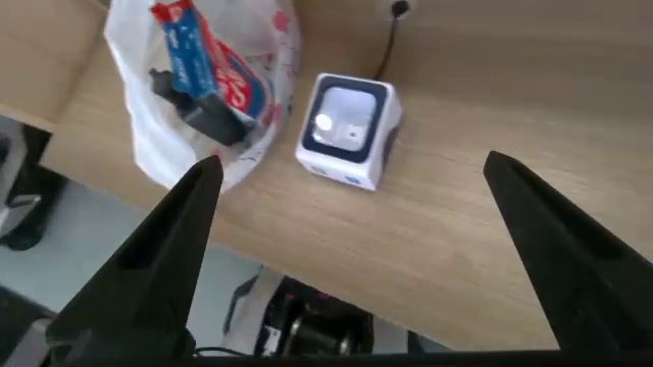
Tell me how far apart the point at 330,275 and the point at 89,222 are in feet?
4.928

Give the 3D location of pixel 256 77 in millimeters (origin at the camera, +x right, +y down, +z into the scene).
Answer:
(-89, -138, 441)

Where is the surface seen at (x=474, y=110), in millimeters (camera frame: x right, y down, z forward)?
(176, -84, 391)

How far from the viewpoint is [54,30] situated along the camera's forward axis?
630 millimetres

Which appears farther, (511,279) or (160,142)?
(160,142)

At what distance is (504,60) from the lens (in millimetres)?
395

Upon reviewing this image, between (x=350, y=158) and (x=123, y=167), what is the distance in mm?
392

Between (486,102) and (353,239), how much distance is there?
223mm

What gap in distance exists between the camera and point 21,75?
0.617m

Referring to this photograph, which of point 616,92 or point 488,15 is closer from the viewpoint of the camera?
point 616,92

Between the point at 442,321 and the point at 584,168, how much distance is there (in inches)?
8.49

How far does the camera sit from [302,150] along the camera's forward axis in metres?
0.384

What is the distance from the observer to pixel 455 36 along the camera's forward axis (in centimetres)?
42.1

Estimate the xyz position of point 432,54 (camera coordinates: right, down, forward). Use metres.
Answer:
(0.137, -0.163, 0.425)

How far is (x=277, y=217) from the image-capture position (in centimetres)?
43.5

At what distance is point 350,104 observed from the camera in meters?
0.374

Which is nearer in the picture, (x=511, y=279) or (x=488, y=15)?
(x=511, y=279)

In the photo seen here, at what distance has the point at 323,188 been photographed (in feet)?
1.395

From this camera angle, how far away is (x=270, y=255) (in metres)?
0.425

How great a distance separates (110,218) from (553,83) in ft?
5.316

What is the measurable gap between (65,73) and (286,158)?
53.9cm
